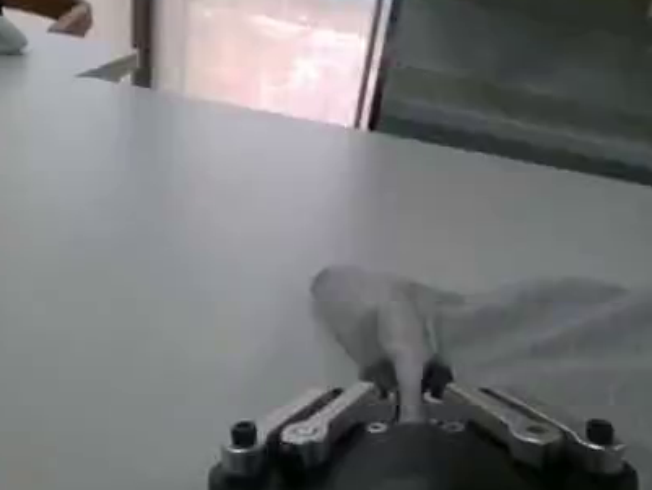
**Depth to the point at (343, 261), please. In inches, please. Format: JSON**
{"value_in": 13.0}

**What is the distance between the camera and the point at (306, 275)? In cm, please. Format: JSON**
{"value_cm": 30.8}

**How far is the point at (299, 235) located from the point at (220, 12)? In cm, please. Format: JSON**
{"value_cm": 150.3}

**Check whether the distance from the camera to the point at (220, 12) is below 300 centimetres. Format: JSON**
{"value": true}

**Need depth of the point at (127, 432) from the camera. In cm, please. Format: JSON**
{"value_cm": 19.4}

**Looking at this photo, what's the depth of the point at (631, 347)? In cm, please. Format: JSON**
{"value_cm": 23.8}

